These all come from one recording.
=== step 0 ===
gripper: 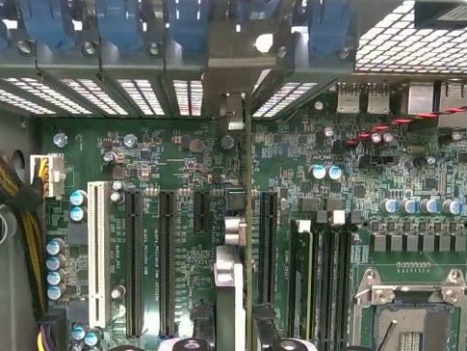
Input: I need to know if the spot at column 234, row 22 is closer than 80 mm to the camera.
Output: Nope
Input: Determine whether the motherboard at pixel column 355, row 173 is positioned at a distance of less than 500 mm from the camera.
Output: Yep
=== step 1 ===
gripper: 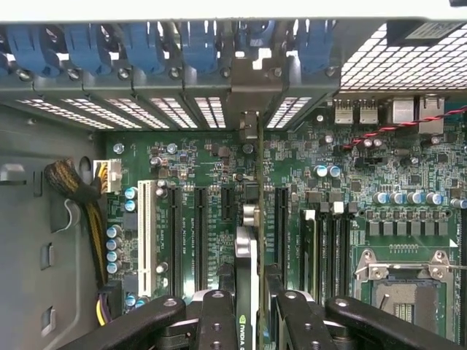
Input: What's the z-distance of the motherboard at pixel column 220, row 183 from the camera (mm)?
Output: 222 mm
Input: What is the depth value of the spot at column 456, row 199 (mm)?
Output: 218 mm
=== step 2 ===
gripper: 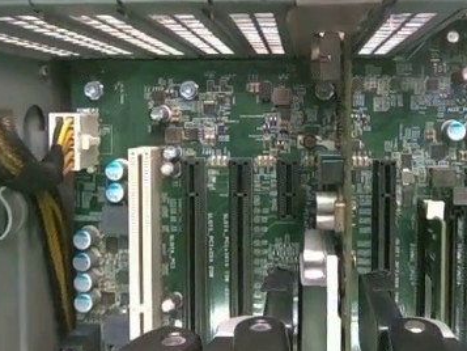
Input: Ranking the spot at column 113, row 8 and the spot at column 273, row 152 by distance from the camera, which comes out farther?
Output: The spot at column 273, row 152
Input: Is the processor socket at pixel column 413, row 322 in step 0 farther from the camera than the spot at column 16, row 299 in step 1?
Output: Yep
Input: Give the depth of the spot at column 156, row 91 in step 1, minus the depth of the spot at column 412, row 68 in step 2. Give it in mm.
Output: -94 mm
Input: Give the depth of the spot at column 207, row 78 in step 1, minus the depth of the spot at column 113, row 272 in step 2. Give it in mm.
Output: -125 mm
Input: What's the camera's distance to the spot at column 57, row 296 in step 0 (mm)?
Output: 217 mm
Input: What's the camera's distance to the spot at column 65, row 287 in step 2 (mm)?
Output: 235 mm
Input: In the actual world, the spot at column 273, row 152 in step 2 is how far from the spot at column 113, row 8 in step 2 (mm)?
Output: 114 mm
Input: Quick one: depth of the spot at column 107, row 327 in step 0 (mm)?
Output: 224 mm
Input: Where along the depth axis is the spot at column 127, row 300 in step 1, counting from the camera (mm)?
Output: 219 mm
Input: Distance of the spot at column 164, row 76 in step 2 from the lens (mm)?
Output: 227 mm
